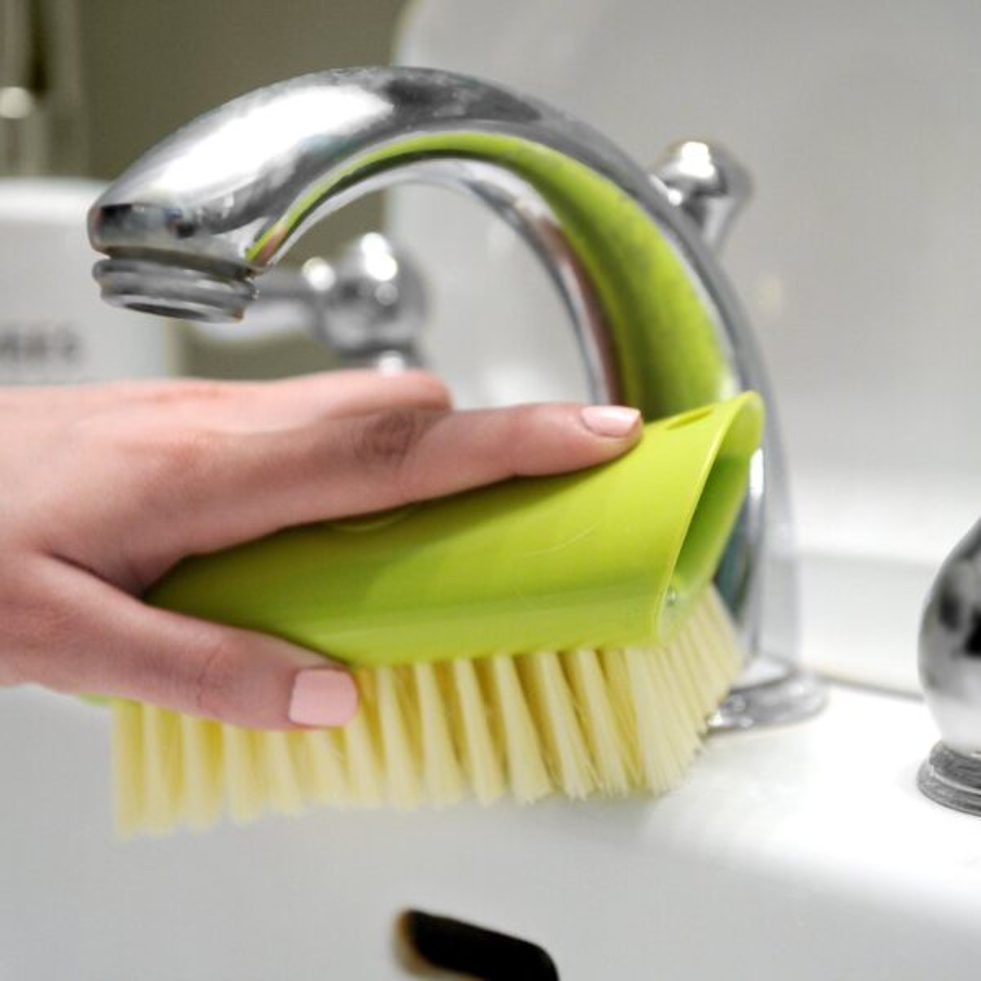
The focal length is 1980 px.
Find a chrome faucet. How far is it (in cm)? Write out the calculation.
Position in the image: (546, 200)
Edge pixels: (213, 111), (777, 435)
Size in the image = √((777 - 213)² + (435 - 111)²) = 650 px
Real size ≈ 13.4 cm
Distance = focal length × real size / size in the image = 1980 × 13.4 / 650 = 40.8 cm
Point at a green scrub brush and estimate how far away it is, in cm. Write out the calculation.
Position in the image: (476, 643)
Edge pixels: (118, 765), (721, 550)
Size in the image = √((721 - 118)² + (765 - 550)²) = 640 px
Real size ≈ 12.7 cm
Distance = focal length × real size / size in the image = 1980 × 12.7 / 640 = 39.3 cm
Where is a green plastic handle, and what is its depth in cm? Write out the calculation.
Position in the image: (501, 559)
Edge pixels: (157, 604), (741, 501)
Size in the image = √((741 - 157)² + (604 - 501)²) = 593 px
Real size ≈ 11.4 cm
Distance = focal length × real size / size in the image = 1980 × 11.4 / 593 = 38.1 cm
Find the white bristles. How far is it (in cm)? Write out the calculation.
Position in the image: (442, 736)
Edge pixels: (118, 785), (731, 682)
Size in the image = √((731 - 118)² + (785 - 682)²) = 622 px
Real size ≈ 12.7 cm
Distance = focal length × real size / size in the image = 1980 × 12.7 / 622 = 40.4 cm
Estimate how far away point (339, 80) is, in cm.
36.8
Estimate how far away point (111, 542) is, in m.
0.416
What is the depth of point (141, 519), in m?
0.414
